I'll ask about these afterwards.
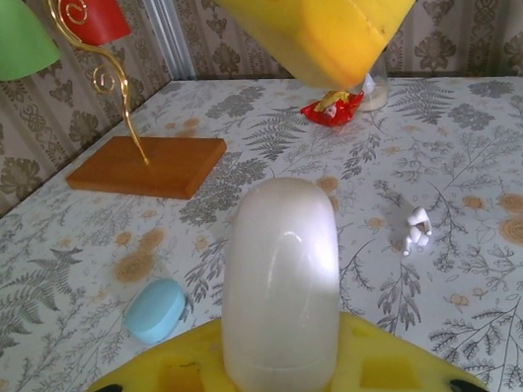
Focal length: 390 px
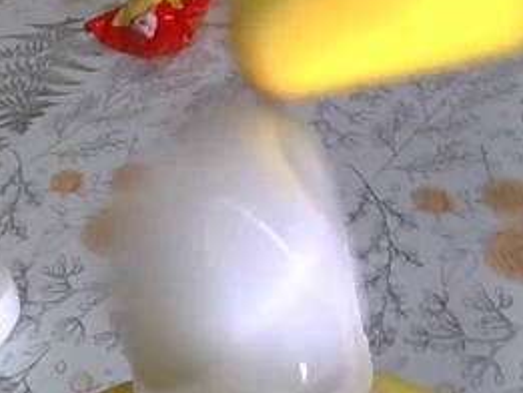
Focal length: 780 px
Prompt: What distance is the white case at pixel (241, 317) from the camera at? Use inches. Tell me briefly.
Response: About 2.3 inches from the camera.

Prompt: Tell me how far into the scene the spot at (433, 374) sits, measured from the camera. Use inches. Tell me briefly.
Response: Depth: 12.7 inches.

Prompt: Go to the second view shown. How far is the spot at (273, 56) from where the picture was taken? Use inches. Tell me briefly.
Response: Somewhere near 3.2 inches.

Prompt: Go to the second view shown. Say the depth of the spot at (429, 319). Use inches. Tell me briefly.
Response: Around 13.6 inches.

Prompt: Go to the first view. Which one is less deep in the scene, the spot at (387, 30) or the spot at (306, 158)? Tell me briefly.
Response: Going with the spot at (387, 30).

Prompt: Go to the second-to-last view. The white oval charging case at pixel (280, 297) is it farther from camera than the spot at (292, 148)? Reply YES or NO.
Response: NO

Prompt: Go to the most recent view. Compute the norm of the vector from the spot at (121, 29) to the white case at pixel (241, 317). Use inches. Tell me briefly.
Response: Close to 20.0 inches.

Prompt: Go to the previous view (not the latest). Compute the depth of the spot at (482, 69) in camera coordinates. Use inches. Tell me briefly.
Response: Its depth is about 25.4 inches.

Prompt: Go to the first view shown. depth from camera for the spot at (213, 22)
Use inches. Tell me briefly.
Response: It's about 31.4 inches away.

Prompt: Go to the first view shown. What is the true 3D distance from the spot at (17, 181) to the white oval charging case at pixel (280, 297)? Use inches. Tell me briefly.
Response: The distance is about 25.9 inches.

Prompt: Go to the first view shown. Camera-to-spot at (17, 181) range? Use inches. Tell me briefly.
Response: Roughly 23.5 inches.

